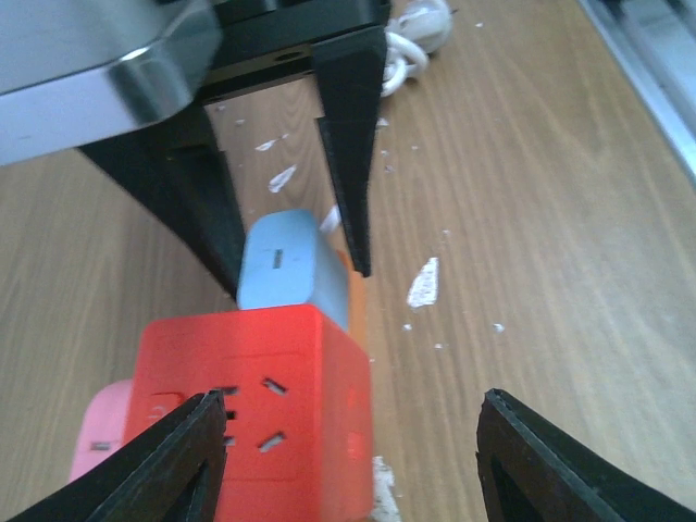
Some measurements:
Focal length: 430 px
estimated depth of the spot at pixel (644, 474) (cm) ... 15.7
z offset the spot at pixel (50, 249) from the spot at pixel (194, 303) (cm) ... 5.2
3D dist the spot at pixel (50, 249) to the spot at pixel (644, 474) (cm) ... 35.9
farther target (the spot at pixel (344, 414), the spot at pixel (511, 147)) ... spot at pixel (511, 147)
